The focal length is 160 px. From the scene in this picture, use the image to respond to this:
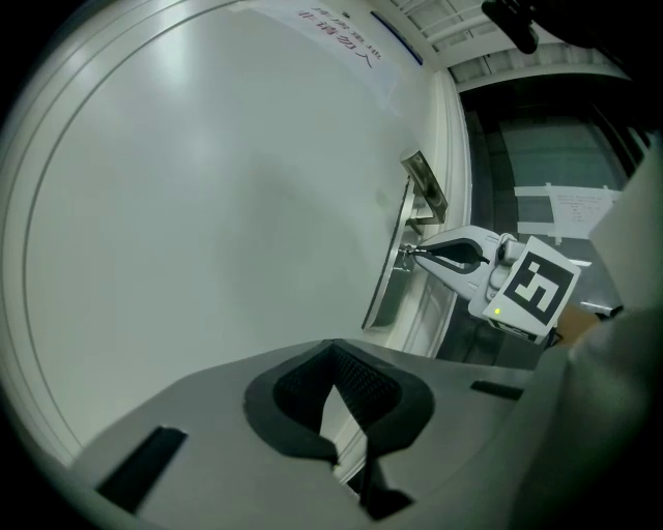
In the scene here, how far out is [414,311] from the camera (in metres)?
0.253

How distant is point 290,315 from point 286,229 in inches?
3.44

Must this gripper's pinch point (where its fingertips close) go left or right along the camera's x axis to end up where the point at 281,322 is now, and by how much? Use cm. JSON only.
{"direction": "left", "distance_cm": 6.0}

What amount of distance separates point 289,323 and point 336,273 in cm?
7.6

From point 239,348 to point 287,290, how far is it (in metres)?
0.076

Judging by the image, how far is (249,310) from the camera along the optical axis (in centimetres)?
13.2

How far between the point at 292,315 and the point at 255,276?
56 mm

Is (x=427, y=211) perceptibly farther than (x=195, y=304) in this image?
Yes

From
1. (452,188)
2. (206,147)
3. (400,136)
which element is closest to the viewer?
(206,147)

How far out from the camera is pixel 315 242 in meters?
0.161

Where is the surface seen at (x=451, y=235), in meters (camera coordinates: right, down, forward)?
(0.166, -0.040, 0.185)

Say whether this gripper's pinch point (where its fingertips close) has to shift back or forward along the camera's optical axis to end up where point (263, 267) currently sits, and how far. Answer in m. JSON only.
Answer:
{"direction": "forward", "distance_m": 0.026}

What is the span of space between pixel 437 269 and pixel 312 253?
16.9cm

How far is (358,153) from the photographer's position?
17.8 centimetres

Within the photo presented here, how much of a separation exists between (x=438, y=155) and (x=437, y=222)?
0.244 meters

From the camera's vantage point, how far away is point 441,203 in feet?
0.600

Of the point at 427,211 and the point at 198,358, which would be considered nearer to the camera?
the point at 198,358

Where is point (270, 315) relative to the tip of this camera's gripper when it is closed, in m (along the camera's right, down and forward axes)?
(-0.068, -0.003, 0.034)

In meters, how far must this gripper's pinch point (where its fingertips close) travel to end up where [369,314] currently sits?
0.118

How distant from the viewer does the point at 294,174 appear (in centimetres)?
13.9

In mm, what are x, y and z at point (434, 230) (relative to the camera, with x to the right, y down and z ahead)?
(198, -65, 267)

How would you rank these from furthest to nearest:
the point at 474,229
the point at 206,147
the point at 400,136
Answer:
the point at 400,136
the point at 474,229
the point at 206,147

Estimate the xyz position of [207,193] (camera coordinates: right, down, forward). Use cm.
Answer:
(-10.1, -5.8, 10.1)

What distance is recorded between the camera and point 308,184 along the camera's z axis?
148 mm

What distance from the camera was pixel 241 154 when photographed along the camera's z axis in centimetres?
11.0

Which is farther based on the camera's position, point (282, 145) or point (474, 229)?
point (474, 229)

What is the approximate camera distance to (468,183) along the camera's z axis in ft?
1.062
